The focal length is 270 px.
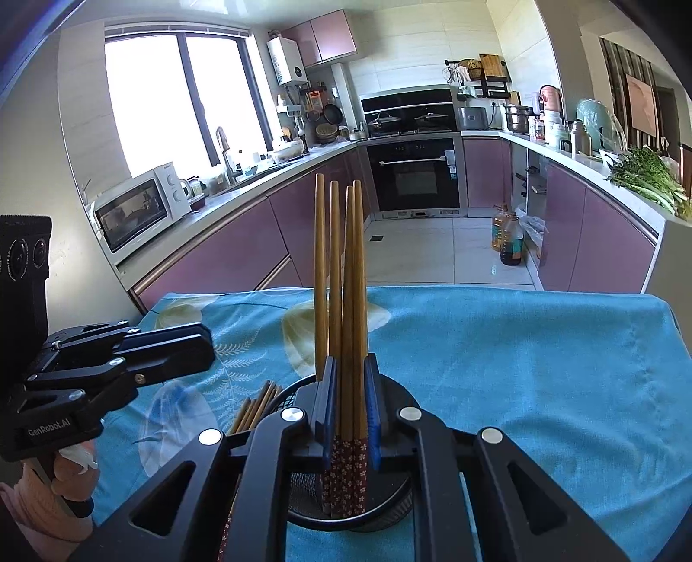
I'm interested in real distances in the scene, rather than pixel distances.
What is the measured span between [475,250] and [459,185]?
2.304 feet

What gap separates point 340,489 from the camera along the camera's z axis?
0.125 m

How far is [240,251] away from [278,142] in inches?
62.60

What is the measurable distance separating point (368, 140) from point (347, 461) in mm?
2430

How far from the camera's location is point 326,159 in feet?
5.397

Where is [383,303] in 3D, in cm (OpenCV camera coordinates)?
(4.3, 0.5, 32.2)

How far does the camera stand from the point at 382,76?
1972 mm

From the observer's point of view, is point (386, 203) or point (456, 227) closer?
point (456, 227)

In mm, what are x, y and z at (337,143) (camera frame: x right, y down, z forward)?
(-94, -1437, 2155)

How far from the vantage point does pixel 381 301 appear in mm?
325

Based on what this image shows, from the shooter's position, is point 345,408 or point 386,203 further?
point 386,203

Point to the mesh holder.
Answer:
[303,497]

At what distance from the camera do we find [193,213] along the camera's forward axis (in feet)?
3.123

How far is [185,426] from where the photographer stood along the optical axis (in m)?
0.240

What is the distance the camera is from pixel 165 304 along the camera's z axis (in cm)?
47.2

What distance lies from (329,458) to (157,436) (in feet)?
0.992

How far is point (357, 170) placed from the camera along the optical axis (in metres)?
2.174

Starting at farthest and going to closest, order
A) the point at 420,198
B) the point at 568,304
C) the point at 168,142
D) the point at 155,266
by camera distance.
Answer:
the point at 420,198, the point at 168,142, the point at 155,266, the point at 568,304
